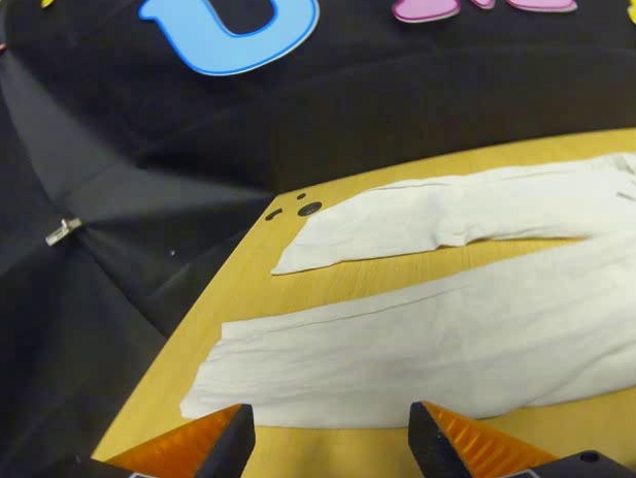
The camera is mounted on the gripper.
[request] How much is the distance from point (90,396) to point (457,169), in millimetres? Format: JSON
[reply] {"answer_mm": 1063}
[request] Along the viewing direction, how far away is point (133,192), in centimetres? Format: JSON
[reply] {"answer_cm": 73.4}
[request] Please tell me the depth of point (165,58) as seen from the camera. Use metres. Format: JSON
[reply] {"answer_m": 0.507}
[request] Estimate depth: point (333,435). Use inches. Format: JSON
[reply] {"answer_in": 8.8}
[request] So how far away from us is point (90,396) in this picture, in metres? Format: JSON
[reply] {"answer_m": 0.619}
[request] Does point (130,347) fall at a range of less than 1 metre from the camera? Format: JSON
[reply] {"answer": true}
